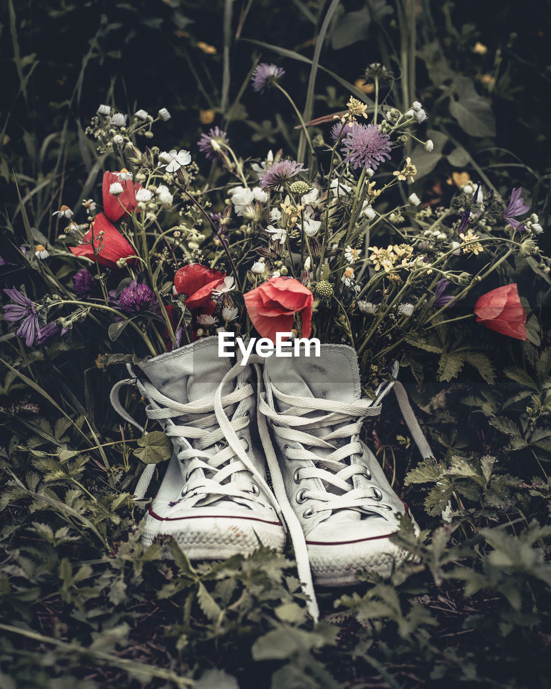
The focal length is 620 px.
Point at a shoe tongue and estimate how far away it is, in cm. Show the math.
Position in the image: (317, 374)
Edge pixels: (268, 375), (359, 373)
Size in the image = √((359 − 268)² + (375 − 373)²) = 91 px
Actual size ≈ 7.5 cm
Distance from the camera = focal length × actual size / size in the image = 620 × 7.5 / 91 = 51.1 cm
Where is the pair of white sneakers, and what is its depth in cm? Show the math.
Position in the image: (279, 442)
Edge pixels: (122, 381), (405, 555)
Size in the image = √((405 − 122)² + (555 − 381)²) = 332 px
Actual size ≈ 27.1 cm
Distance from the camera = focal length × actual size / size in the image = 620 × 27.1 / 332 = 50.6 cm
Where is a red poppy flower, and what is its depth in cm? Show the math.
Position in the image: (280, 307)
Edge pixels: (246, 309), (312, 303)
Size in the image = √((312 − 246)² + (309 − 303)²) = 66 px
Actual size ≈ 4.7 cm
Distance from the camera = focal length × actual size / size in the image = 620 × 4.7 / 66 = 44.2 cm
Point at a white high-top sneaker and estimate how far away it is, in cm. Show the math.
Position in the image: (331, 464)
Edge pixels: (302, 354), (356, 580)
Size in the image = √((356 − 302)² + (580 − 354)²) = 232 px
Actual size ≈ 18.8 cm
Distance from the camera = focal length × actual size / size in the image = 620 × 18.8 / 232 = 50.2 cm
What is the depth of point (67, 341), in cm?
58.1
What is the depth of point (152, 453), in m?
0.529
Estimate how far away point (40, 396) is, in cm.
59.4
